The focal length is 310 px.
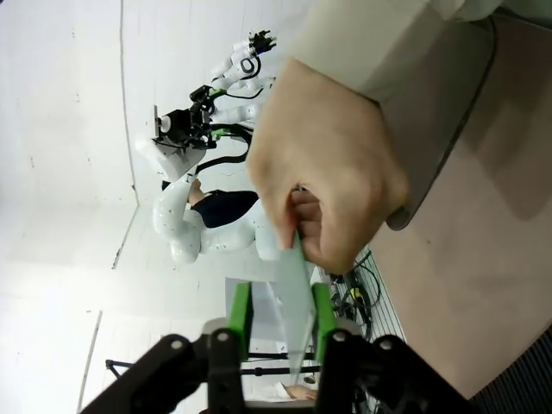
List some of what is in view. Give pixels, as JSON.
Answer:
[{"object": "PCB", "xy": [298, 284]}]

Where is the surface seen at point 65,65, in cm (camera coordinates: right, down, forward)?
(-217.7, -156.0, 240.7)

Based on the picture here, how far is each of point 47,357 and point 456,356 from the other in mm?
3096

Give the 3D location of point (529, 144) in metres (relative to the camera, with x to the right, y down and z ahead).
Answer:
(0.319, -0.089, 0.287)

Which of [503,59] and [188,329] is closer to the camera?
[503,59]

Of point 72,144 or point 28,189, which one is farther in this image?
point 28,189

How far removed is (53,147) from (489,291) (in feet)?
13.442

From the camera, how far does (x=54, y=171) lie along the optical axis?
3.200m

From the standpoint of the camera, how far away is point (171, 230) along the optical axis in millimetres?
1013

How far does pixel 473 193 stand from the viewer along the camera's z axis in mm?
402

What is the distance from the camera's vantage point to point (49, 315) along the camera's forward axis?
2383 millimetres

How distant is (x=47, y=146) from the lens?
2967mm

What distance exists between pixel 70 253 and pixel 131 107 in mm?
1800

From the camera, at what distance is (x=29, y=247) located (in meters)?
2.916

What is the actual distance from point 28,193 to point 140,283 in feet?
7.606

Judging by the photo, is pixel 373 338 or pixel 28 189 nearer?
pixel 373 338

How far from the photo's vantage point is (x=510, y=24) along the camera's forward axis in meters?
0.277

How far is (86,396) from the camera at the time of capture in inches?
76.40
